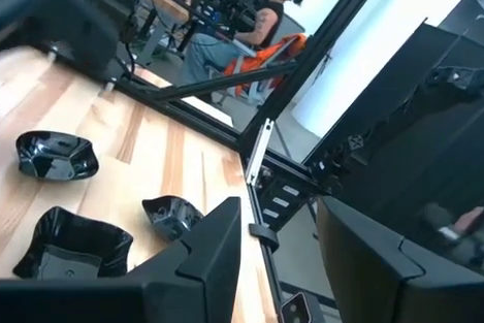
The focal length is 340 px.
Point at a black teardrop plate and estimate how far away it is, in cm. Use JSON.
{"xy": [55, 153], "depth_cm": 39.0}
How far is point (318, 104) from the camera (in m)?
3.973
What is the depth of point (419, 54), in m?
2.546
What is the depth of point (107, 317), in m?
0.036
